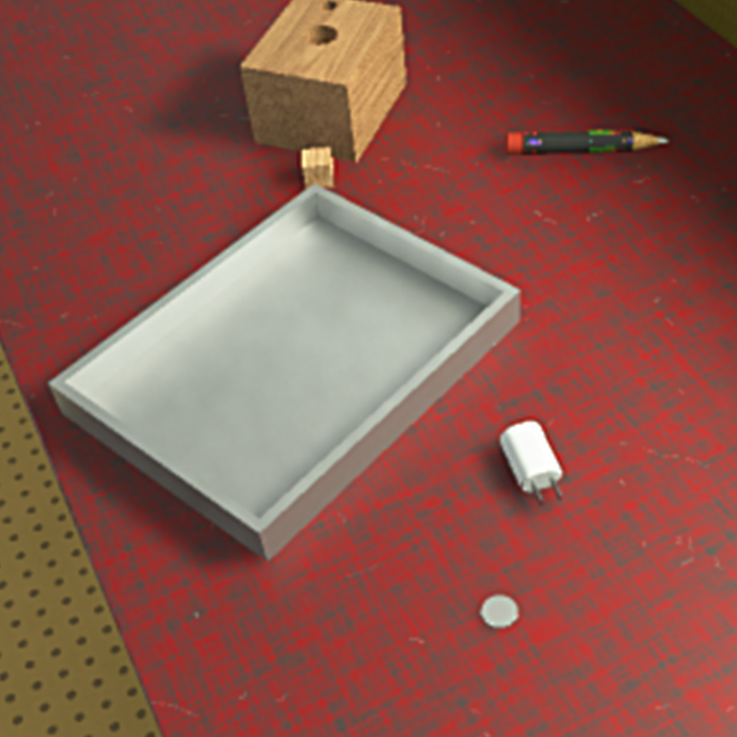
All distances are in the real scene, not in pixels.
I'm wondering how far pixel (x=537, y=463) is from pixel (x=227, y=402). 21.6 cm
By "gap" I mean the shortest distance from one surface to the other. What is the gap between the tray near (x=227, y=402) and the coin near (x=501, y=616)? 12.3 cm
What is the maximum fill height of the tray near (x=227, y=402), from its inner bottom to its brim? 2.3 cm
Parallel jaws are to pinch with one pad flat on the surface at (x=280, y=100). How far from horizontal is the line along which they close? 0 deg
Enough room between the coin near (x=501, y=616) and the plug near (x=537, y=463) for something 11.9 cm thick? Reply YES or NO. NO
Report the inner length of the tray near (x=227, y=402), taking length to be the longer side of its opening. 24.2 cm
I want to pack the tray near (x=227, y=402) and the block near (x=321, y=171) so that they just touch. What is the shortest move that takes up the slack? 3.4 cm
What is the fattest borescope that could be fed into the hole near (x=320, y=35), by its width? 2.9 cm
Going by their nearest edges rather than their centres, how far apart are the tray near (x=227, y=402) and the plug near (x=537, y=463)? 6.0 cm
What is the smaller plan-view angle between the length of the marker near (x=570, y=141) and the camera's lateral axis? 3 deg
